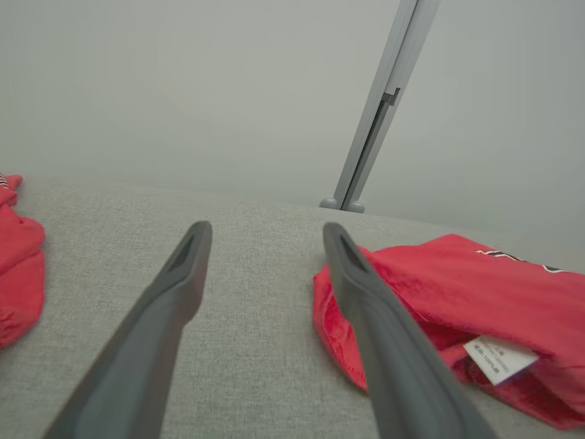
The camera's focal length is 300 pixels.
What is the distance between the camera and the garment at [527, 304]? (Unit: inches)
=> 9.1
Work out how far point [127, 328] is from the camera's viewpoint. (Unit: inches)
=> 2.6
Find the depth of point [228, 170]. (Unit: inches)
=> 25.4
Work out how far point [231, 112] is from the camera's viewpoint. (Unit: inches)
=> 22.9
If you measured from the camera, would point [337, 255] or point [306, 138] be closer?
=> point [337, 255]
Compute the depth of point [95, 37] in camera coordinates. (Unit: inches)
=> 19.0
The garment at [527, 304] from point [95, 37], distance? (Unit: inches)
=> 27.1
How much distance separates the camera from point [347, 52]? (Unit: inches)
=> 21.6
